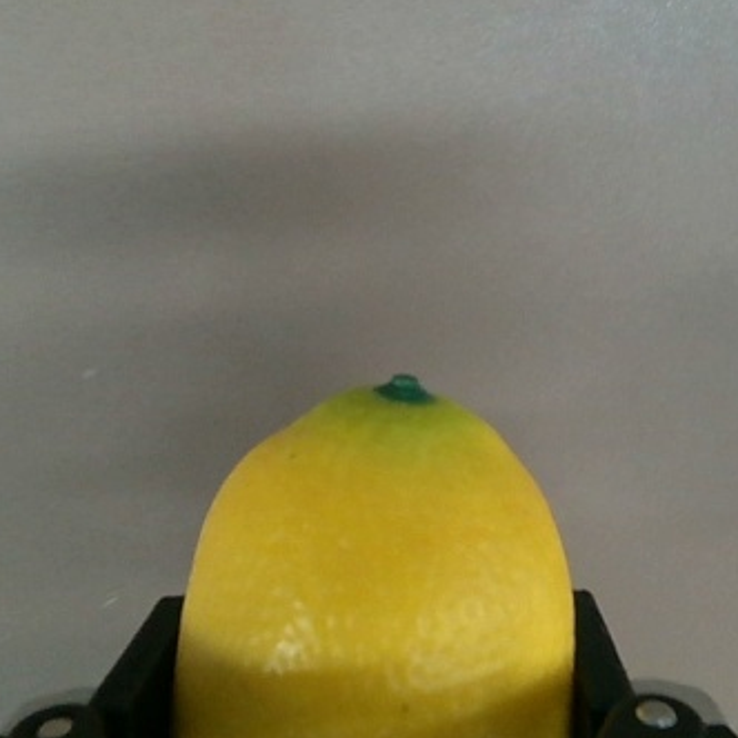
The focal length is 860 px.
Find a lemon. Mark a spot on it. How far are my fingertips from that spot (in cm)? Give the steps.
Where the fingertips would meet: pixel (375, 627), depth ≈ 16.4 cm
Lemon: pixel (374, 661), depth ≈ 11.0 cm
Forward = object depth − fingertip depth = 11.0 − 16.4 = -5.4 cm
Right of the fingertips ≈ 0.3 cm
Down from the fingertips ≈ -1.5 cm
Straight-line distance = √(forward² + right² + down²) = √((-5.4)² + 0.3² + (-1.5)²) = 5.6 cm
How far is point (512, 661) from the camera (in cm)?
11.6
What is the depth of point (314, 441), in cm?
13.0
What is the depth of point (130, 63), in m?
0.245
